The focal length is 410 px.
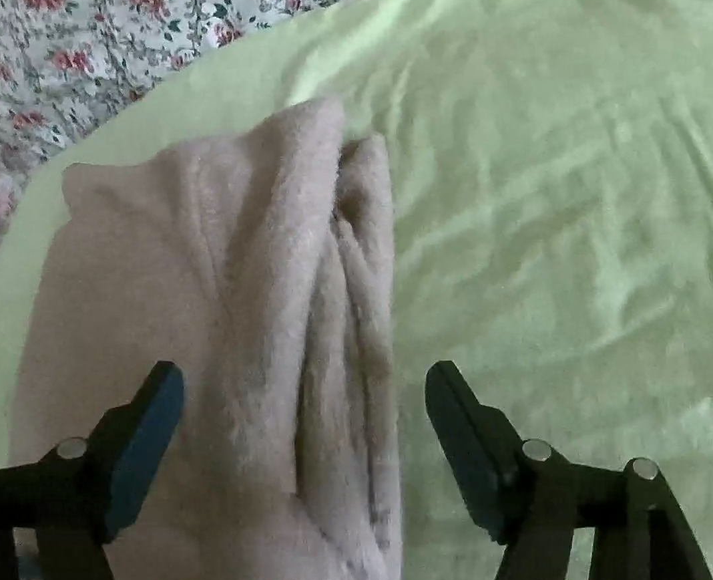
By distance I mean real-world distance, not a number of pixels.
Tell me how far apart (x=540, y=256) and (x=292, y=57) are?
0.781 feet

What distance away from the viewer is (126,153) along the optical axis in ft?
1.090

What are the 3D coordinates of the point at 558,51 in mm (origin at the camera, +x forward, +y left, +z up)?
(172, -112, 122)

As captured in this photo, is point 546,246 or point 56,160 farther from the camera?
point 56,160

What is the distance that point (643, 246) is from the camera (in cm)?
12.5

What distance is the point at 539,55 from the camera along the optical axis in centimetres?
17.7

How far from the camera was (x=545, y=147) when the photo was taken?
161 millimetres

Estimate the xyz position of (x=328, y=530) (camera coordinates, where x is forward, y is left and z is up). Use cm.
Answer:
(11.4, 0.7, -7.6)

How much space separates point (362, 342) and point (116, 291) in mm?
135

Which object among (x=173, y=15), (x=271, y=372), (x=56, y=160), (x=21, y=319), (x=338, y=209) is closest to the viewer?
(x=271, y=372)

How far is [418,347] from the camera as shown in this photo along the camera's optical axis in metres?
0.163

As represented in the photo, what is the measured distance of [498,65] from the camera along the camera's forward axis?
18.9cm

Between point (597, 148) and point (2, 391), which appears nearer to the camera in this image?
point (597, 148)

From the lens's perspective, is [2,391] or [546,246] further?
[2,391]

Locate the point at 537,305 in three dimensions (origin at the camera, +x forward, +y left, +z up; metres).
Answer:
(0.142, -0.067, -0.006)

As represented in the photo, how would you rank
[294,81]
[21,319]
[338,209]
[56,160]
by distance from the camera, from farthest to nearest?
1. [56,160]
2. [21,319]
3. [294,81]
4. [338,209]

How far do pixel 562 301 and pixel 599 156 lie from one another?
66 mm

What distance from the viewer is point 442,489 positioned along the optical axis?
0.423ft

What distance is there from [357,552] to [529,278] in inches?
4.46

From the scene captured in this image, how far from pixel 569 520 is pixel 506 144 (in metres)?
0.158

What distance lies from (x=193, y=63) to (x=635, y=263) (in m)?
0.395

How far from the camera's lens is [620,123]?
0.471ft

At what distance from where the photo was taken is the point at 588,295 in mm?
132
